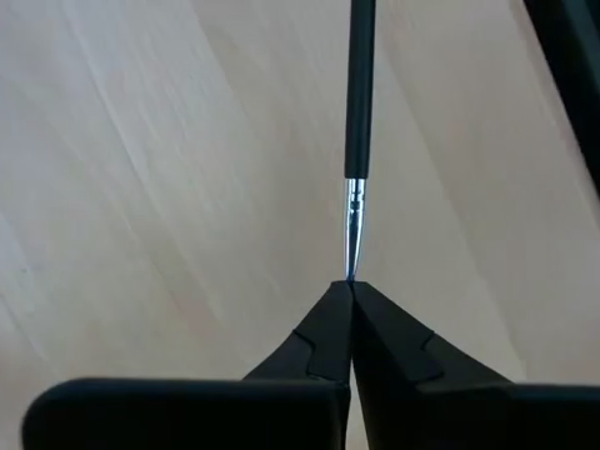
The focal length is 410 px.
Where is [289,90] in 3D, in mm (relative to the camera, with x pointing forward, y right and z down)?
(125, -3, -41)

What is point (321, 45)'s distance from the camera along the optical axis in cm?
12.4

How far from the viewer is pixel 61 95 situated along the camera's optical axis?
0.122 meters

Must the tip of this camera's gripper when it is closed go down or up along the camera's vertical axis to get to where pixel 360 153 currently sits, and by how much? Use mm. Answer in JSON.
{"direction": "up", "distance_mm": 37}

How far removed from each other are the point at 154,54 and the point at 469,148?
0.102 m

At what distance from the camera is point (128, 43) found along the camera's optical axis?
0.399 feet

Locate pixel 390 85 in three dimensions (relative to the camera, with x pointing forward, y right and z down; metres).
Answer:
(0.126, 0.029, -0.044)

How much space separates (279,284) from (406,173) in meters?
0.055

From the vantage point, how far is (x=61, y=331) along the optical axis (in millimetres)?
130

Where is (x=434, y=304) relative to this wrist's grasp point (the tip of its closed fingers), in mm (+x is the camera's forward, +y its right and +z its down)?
(25, 32, 7)

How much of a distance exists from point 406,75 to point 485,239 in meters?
0.059

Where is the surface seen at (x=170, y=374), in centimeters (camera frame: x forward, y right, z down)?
(13.3, -4.2, 4.9)

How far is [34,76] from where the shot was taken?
0.399 feet

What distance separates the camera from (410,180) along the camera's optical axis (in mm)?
130

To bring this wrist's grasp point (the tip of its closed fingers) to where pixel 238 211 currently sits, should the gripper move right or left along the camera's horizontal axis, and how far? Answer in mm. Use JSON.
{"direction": "left", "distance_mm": 32}

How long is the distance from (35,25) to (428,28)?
11.8 centimetres

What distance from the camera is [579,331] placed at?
0.454 feet

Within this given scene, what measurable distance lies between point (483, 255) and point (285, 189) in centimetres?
7.0

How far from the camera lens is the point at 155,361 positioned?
5.20 inches

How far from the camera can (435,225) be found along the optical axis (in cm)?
13.2

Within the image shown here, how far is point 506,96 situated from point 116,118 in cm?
12.3

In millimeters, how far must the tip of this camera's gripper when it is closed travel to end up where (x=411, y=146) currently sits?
54
